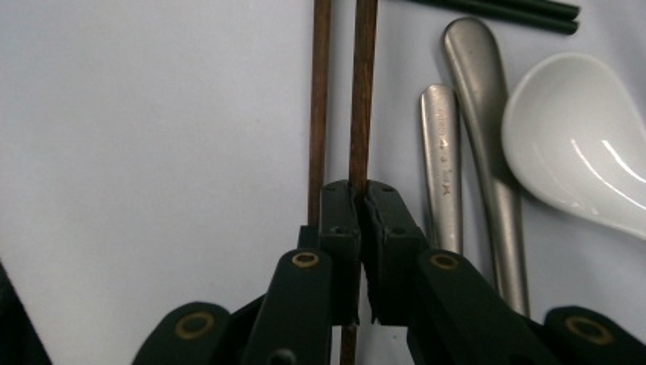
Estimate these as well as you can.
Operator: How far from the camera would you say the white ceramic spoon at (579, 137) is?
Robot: 4.0 in.
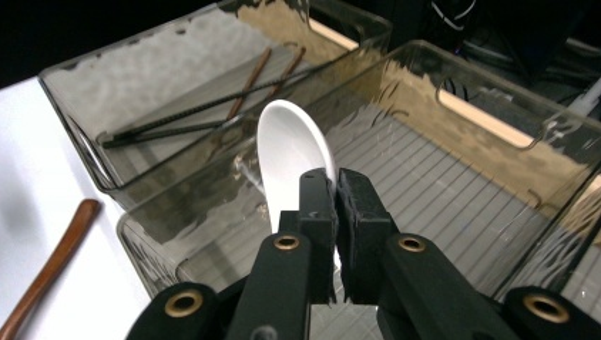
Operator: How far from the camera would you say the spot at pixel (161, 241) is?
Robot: 7.8 in.
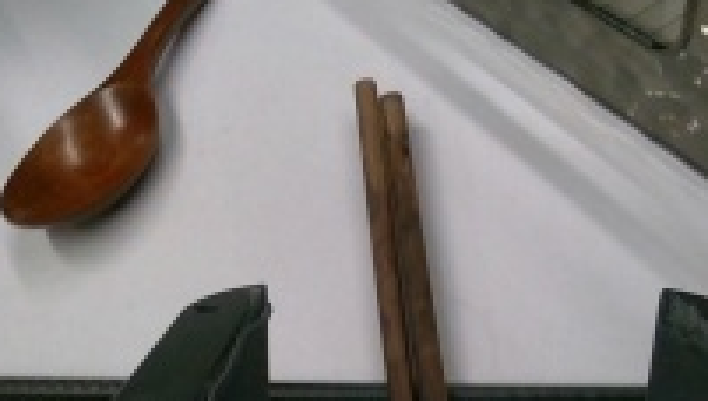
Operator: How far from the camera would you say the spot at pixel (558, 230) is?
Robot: 7.9 in.
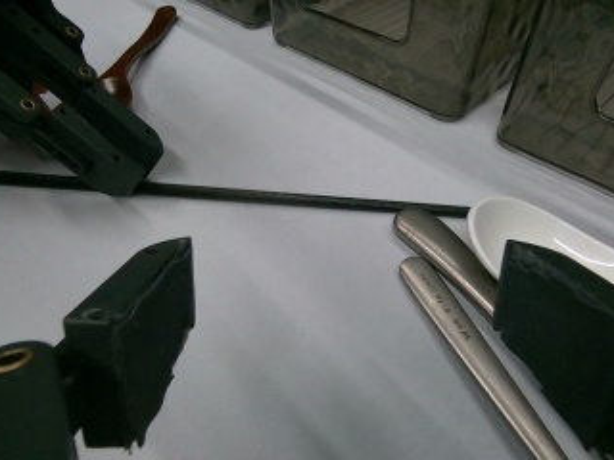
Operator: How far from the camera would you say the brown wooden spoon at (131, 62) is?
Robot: 10.4 in.
